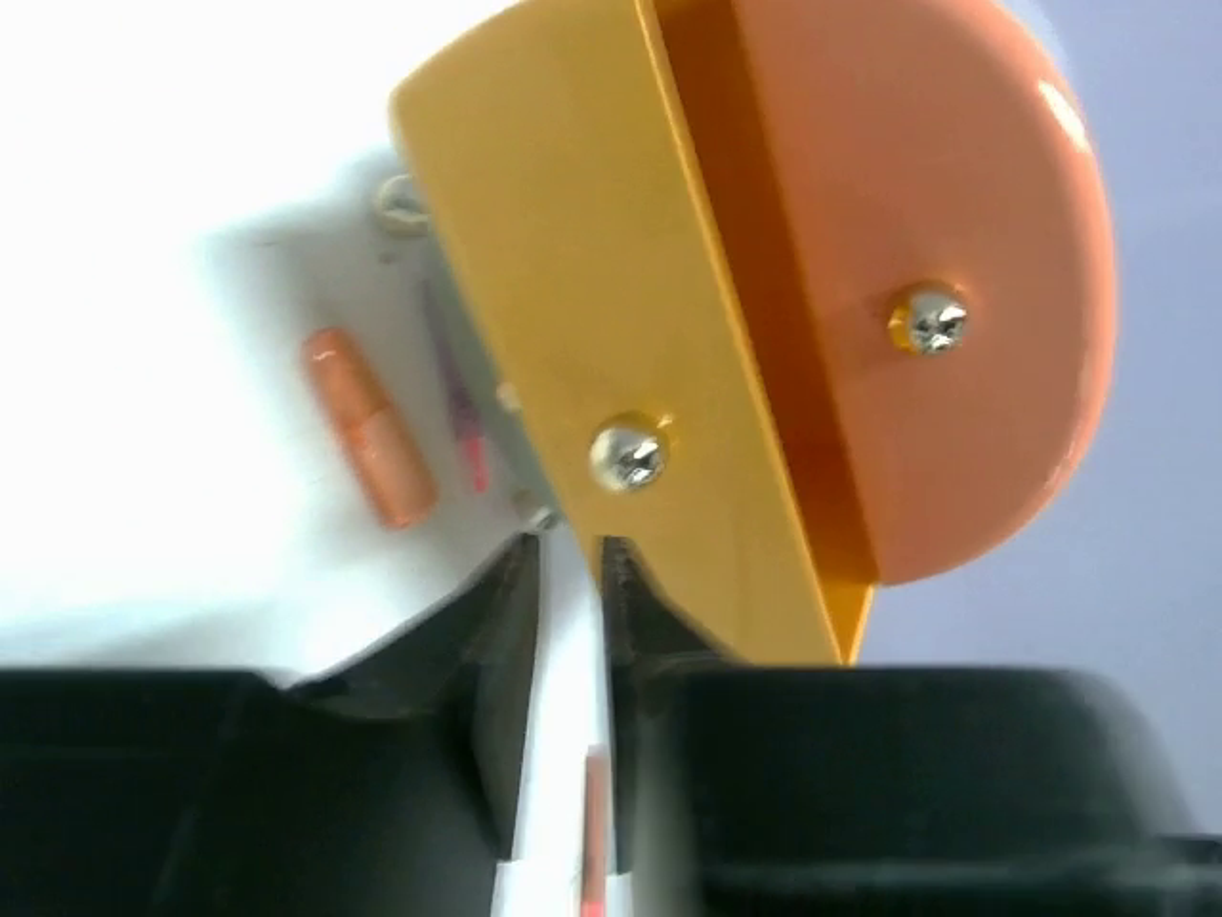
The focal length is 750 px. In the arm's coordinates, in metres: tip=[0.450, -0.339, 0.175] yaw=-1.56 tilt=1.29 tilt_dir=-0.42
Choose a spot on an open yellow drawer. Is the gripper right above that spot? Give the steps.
Open yellow drawer: at (573, 249)
Where the gripper would land: (171, 567)
Gap right in the picture ≈ 0.033 m
Gap up in the picture ≈ 0.085 m
Picture right, in the arm's axes = (cos(yaw), sin(yaw)) = (cos(-1.56), sin(-1.56)) = (0.011, -1.000)
Picture up, in the arm's axes = (-sin(yaw), cos(yaw)) = (1.000, 0.011)
Move = gap right × picture right + gap up × picture up = 0.033 × (0.011, -1.000) + 0.085 × (1.000, 0.011) = (0.085, -0.032) m
Target = tip + move = (0.450, -0.339) + (0.085, -0.032) = (0.535, -0.371) m
Length of the move = √(0.085² + (-0.032)²) = 0.091 m
Lined up (within 0.02 m)? 0.091 ≥ 0.02, so no
